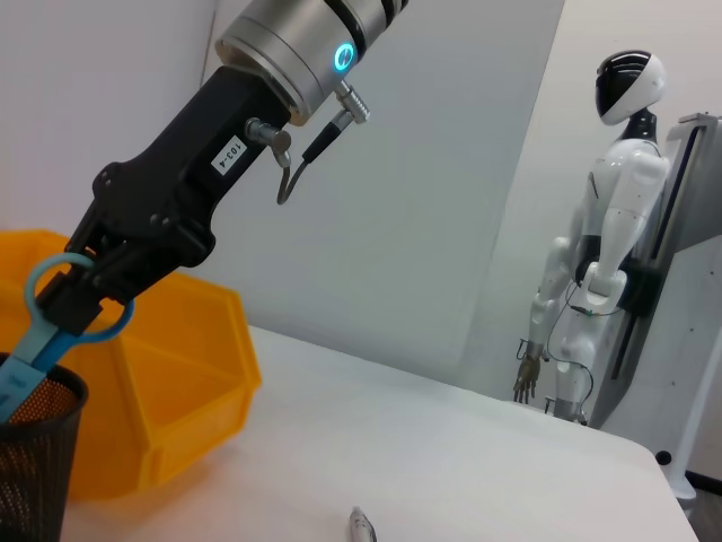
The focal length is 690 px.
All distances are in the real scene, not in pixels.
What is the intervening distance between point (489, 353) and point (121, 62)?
7.113 ft

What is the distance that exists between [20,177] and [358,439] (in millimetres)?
353

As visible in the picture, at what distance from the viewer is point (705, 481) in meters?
2.70

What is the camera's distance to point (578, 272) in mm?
1943

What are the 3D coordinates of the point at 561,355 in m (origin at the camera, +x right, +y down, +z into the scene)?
(0.562, 0.220, 1.870)

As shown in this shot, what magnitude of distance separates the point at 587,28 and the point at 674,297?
106.9 centimetres

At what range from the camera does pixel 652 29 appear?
237.9 centimetres

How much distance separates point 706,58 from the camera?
234.9 cm

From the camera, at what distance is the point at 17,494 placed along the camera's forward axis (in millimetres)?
297

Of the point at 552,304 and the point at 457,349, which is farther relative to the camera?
the point at 552,304

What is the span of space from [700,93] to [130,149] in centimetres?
222.6

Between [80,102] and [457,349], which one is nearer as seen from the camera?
[80,102]

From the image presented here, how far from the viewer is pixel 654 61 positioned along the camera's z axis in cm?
191.2

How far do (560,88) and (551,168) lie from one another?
0.928 feet

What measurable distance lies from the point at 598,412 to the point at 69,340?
6.215 feet

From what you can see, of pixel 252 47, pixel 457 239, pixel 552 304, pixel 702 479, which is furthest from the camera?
pixel 702 479

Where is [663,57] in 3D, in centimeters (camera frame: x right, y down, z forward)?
(106.3, -74.4, 237.9)

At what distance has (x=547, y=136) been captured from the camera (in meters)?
2.50

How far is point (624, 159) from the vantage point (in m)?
1.83

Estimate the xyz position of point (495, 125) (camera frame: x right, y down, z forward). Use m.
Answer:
(0.164, -0.170, 0.794)

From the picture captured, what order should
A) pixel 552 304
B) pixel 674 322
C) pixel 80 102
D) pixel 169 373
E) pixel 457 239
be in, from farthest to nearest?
1. pixel 552 304
2. pixel 674 322
3. pixel 457 239
4. pixel 80 102
5. pixel 169 373

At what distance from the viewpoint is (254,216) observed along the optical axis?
2.836 ft

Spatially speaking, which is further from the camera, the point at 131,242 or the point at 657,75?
the point at 657,75
